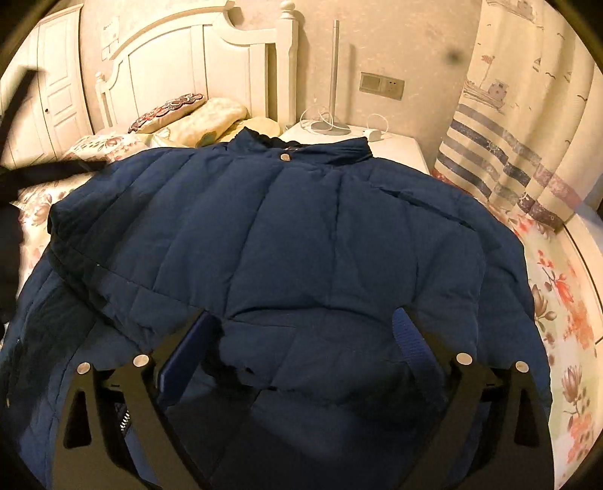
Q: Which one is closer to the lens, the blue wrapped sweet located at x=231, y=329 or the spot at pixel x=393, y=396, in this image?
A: Not found
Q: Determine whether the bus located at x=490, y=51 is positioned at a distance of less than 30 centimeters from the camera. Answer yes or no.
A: Not visible
Q: So how far away from us is the navy padded jacket located at x=286, y=234 in this picture?
A: 14.3 centimeters
